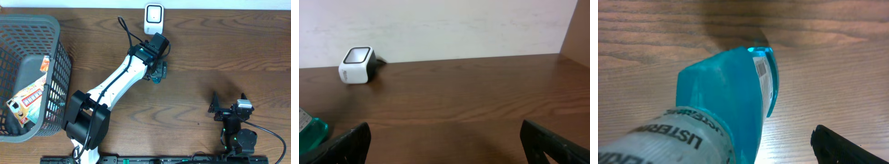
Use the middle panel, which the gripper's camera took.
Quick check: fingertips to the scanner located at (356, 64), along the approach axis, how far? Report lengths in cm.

Looks like 35.2 centimetres.

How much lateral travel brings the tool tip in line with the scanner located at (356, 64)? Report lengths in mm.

Something like 266 millimetres to the left.

